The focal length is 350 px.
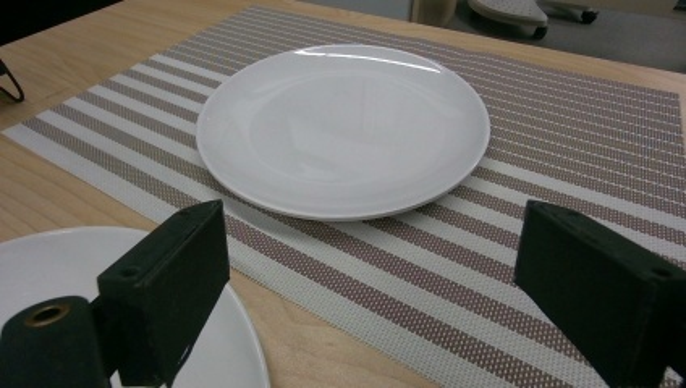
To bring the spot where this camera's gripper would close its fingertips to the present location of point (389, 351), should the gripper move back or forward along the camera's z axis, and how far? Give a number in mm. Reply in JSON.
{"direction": "forward", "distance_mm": 42}

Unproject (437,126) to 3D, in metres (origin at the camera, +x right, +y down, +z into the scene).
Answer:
(0.069, -0.048, 0.255)

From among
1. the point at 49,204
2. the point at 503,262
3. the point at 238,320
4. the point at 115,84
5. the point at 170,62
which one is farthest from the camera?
the point at 170,62

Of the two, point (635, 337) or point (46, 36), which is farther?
point (46, 36)

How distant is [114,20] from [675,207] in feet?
1.846

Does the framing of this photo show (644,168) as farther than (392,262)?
Yes

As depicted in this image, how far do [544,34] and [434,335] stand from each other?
192.2 centimetres

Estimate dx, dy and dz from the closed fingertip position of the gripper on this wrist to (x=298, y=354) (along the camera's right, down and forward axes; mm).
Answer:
(-28, 65, 42)

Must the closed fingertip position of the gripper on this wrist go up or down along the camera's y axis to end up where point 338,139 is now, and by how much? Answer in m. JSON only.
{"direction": "up", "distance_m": 0.045}

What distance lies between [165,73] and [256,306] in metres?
0.262

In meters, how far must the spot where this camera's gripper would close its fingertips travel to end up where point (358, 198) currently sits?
0.094

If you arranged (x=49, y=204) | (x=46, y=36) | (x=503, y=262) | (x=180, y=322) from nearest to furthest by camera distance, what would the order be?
1. (x=180, y=322)
2. (x=503, y=262)
3. (x=49, y=204)
4. (x=46, y=36)

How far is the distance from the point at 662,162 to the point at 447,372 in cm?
21.1

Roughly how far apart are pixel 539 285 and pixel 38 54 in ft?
1.601

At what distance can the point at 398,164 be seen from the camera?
0.756 feet

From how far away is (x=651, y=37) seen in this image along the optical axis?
1.622 meters

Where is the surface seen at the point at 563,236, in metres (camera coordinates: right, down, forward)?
(0.050, 0.010, 0.079)

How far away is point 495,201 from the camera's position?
8.32 inches

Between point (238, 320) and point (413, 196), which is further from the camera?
point (413, 196)

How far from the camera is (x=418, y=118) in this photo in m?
0.263

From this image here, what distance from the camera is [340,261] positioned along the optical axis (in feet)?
0.611

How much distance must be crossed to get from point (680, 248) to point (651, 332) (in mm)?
177

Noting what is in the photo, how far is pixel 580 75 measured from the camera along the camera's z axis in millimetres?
309

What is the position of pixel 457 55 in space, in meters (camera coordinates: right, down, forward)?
(0.111, -0.133, 0.337)

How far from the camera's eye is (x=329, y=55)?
0.311 m

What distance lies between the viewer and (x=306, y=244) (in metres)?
0.194

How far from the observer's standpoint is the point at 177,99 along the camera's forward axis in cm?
29.8
